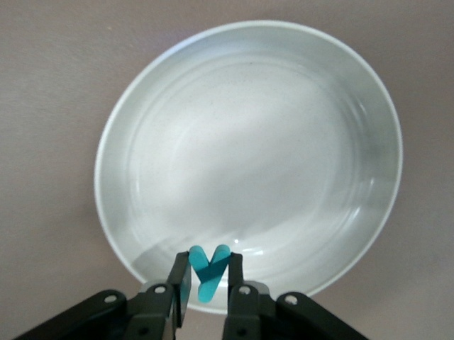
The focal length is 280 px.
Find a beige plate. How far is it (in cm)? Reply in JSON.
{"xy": [106, 163], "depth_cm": 15.8}
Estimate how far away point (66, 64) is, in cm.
15.9
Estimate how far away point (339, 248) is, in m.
0.215
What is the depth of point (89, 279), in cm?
20.7
